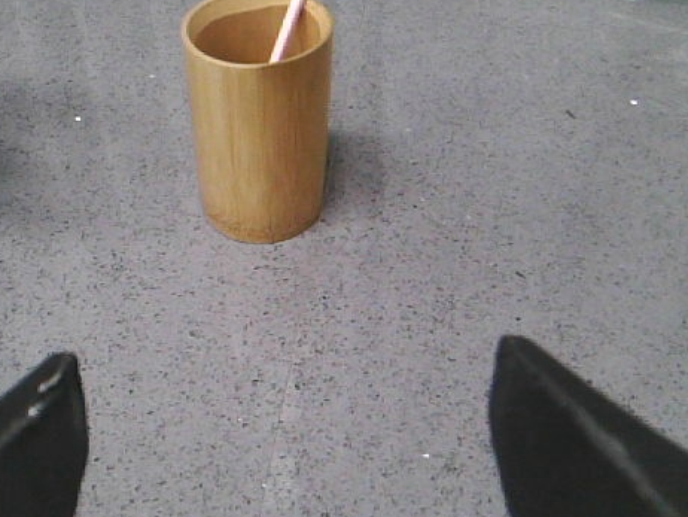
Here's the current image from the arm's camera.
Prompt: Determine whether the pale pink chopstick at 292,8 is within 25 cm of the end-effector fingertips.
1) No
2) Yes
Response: 1)

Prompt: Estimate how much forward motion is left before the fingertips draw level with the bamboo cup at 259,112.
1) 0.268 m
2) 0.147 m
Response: 1)

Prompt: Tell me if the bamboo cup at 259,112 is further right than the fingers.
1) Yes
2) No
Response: 2)

